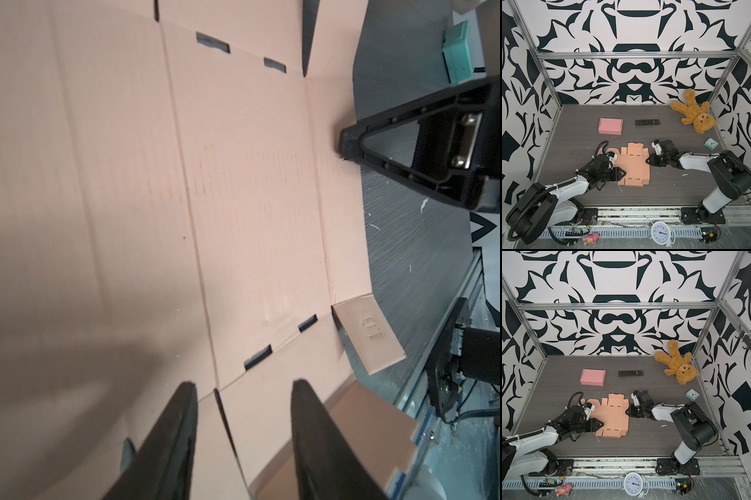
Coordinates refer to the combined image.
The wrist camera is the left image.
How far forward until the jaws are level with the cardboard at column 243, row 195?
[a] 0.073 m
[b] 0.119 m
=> [a] 0.073 m
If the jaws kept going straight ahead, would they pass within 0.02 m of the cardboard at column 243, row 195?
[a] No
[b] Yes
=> [a] No
